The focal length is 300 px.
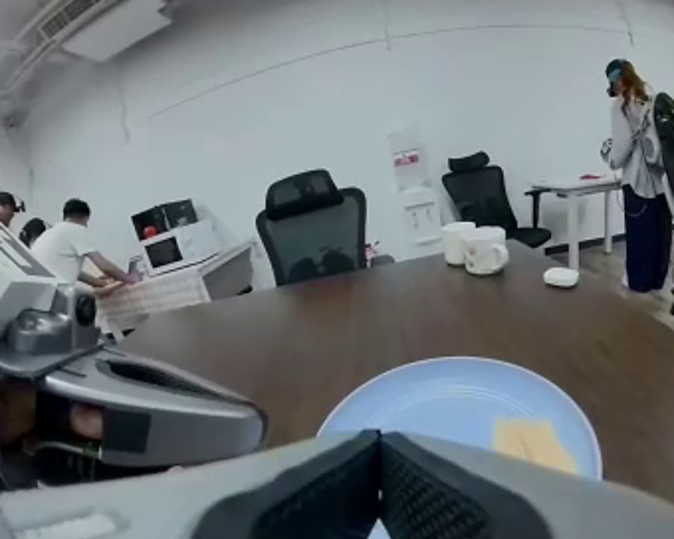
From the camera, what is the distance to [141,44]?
2602mm

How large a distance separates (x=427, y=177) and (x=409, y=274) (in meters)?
2.095

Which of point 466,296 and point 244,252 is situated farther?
point 244,252

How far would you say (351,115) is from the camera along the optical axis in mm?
2593

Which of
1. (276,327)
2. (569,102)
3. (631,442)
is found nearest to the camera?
(631,442)

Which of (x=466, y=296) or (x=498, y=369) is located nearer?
(x=498, y=369)

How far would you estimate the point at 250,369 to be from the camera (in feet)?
1.675

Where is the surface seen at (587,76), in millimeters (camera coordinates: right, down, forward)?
(2523, -2068, 2197)

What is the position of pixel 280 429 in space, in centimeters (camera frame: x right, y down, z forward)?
(-7.4, 19.9, 35.0)

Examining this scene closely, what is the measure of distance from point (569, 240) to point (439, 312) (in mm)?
2238

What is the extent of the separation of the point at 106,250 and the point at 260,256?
6.626ft

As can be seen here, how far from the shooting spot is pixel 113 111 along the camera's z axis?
282.7 cm

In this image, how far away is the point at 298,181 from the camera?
143.8 cm

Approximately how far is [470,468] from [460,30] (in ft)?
11.115

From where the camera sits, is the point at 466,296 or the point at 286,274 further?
the point at 286,274

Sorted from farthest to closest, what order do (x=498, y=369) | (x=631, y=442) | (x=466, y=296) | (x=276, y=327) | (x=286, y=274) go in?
(x=286, y=274)
(x=276, y=327)
(x=466, y=296)
(x=498, y=369)
(x=631, y=442)

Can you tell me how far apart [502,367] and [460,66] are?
3.034 m

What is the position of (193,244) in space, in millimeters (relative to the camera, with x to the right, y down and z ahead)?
(-1020, -179, 2069)

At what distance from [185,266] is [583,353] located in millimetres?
2255

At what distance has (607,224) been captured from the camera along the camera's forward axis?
7.529ft

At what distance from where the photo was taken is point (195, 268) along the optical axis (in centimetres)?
194.4

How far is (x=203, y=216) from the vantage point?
2.986 metres

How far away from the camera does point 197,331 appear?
29.58 inches
